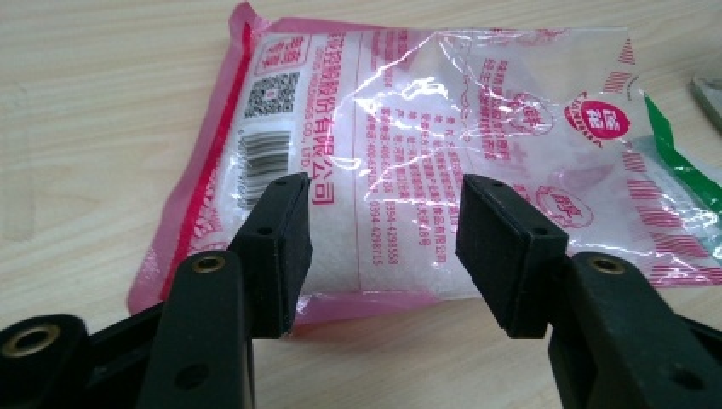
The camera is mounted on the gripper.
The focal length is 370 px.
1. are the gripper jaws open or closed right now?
open
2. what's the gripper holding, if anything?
nothing
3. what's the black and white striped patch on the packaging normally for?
scanning the product, it's a barcode
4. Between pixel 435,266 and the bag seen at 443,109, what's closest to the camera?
Pixel 435,266
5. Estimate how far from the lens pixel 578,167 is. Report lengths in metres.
0.141 m
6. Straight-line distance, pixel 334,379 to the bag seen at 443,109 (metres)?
0.106 m
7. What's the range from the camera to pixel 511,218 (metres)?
0.081 m
